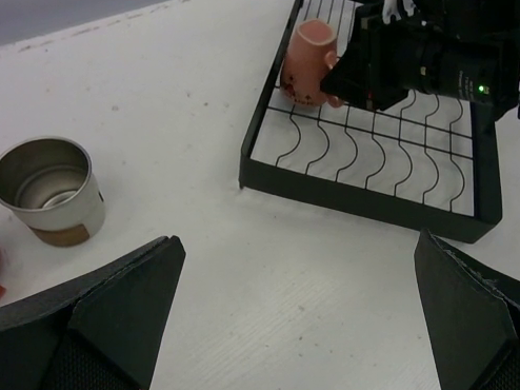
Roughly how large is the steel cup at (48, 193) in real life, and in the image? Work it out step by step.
Actual size ≈ 7.9 cm
Opposite edges: (23, 223), (86, 152)
Size in pixels = √((86 − 23)² + (223 − 152)²) = 95 px
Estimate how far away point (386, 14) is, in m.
0.364
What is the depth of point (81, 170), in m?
0.393
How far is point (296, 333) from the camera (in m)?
0.399
